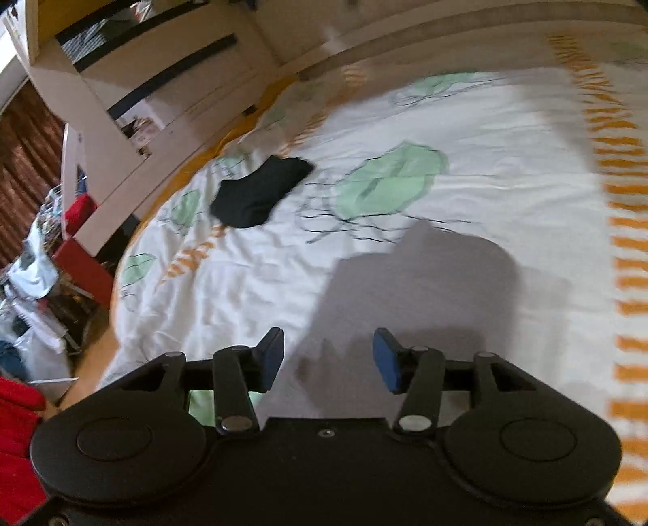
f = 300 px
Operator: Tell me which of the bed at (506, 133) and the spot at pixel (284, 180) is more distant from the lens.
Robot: the spot at pixel (284, 180)
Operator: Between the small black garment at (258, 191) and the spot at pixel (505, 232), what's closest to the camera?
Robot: the spot at pixel (505, 232)
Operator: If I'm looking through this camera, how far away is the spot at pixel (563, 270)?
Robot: about 23.7 cm
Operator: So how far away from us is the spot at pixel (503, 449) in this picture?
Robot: about 4.3 cm
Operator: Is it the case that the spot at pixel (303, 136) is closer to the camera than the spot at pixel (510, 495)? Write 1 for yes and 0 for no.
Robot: 0
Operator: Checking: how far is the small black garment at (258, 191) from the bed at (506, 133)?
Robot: about 54.0 cm
